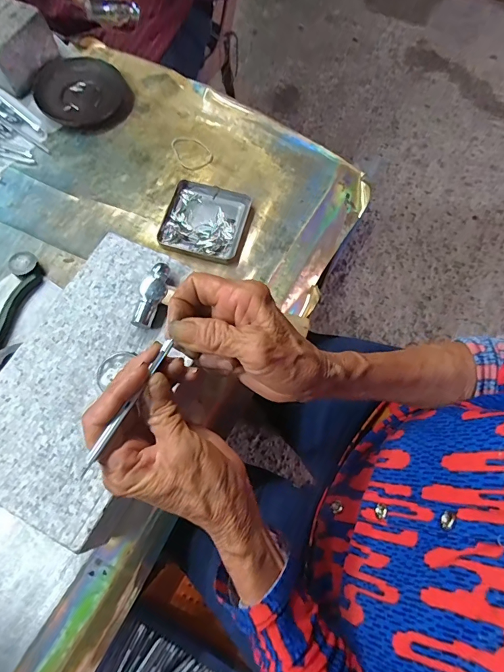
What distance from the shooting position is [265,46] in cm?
141.4

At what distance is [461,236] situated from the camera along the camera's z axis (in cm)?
111.7

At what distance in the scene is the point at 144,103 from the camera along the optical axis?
1.812 ft

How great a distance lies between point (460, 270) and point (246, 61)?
111.1 centimetres

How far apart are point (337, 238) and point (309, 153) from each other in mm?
124

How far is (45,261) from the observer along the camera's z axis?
456 millimetres

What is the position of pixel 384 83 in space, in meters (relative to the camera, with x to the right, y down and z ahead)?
(0.479, -0.915, 1.400)

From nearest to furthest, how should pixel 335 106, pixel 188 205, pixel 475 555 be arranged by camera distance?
pixel 475 555 < pixel 188 205 < pixel 335 106

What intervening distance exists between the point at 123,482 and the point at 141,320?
0.498ft

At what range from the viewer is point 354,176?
0.514 m

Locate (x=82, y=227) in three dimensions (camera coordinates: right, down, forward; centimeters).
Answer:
(-20.9, -13.3, 47.5)

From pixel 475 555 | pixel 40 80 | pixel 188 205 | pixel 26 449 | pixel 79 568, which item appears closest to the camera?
pixel 475 555

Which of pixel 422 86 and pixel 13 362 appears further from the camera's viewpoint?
pixel 422 86

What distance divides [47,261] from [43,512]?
0.288m

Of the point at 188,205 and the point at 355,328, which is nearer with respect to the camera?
the point at 188,205

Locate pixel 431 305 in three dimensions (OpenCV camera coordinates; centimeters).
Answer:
(48.4, -8.3, 104.2)

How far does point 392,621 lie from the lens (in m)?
0.233

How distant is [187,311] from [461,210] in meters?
1.177

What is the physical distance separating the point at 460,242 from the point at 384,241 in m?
0.216

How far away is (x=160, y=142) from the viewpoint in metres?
0.528

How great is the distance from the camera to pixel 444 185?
3.879 feet

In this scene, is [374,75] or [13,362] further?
[374,75]

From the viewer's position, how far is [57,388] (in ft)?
1.067
